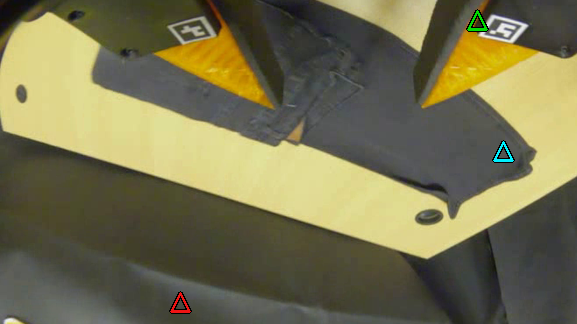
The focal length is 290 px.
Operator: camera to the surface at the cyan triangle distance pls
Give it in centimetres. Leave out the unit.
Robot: 31.5
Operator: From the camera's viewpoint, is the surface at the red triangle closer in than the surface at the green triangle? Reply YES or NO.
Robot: NO
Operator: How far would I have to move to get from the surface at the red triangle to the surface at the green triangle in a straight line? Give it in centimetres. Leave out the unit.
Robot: 44.4
